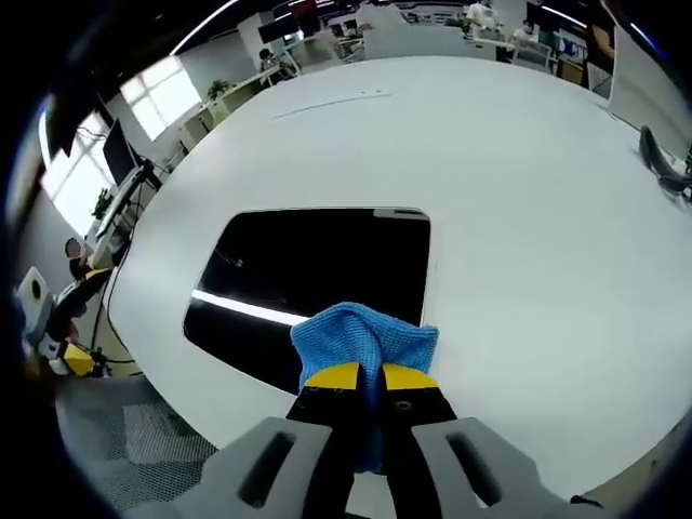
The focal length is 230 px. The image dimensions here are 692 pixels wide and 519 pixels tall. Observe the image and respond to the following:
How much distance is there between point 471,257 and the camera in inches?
6.02

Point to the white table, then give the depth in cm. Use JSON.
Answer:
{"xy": [519, 195], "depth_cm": 17.0}

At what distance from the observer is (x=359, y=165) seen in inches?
9.33

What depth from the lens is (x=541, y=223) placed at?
5.94 inches

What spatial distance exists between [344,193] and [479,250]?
0.136m

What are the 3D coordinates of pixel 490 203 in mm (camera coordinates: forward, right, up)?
(173, 118, 53)

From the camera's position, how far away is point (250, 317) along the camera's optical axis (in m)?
0.165

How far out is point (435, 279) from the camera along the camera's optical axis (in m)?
0.151

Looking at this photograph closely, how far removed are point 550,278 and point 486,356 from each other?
83 mm

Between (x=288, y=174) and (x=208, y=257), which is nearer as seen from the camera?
(x=208, y=257)

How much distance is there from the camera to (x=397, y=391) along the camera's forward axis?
0.261 feet

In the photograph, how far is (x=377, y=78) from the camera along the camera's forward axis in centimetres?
43.8

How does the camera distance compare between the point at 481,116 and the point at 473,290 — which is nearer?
the point at 473,290

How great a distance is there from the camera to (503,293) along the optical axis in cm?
13.4

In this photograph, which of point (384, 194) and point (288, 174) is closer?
point (384, 194)

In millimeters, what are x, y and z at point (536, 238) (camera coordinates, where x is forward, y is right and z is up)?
(146, 149, 21)

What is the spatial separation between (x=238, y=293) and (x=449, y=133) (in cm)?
30.1

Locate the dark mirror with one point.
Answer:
(314, 270)

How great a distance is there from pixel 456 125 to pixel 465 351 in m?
0.282

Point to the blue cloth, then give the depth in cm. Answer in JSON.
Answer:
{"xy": [362, 335], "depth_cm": 10.7}
